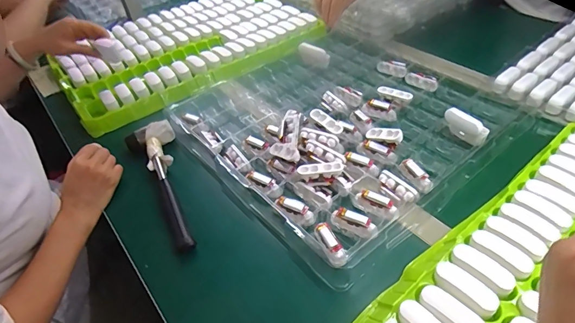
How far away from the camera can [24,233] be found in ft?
1.535

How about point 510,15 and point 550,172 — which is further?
point 510,15

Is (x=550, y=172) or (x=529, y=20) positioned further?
(x=529, y=20)

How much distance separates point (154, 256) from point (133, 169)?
0.167 metres

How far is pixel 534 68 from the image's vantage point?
26.01 inches

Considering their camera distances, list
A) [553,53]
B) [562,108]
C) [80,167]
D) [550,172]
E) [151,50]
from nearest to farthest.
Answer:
1. [550,172]
2. [80,167]
3. [562,108]
4. [553,53]
5. [151,50]

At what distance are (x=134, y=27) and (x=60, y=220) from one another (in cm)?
55.0

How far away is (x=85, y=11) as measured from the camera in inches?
39.76

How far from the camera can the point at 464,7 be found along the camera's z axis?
883 mm

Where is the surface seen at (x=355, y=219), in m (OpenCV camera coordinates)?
(0.086, 0.074, 0.479)

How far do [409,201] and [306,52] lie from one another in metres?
0.396

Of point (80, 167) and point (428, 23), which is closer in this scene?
point (80, 167)

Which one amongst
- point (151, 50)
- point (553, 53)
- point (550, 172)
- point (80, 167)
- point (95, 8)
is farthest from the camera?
point (95, 8)

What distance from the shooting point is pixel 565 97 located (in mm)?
597

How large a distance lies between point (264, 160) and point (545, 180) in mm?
377

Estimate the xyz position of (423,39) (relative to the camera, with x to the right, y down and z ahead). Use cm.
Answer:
(30.0, -27.0, 82.8)

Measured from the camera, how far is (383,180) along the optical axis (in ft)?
1.729

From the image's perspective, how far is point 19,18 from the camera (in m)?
0.871

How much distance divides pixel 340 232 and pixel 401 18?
490 millimetres

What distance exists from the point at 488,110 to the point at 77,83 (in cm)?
77.3

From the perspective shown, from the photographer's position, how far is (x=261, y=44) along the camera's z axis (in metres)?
0.819

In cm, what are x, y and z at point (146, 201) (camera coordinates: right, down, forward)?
(-20.8, 5.9, 55.2)

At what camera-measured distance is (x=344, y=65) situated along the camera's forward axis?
0.779m
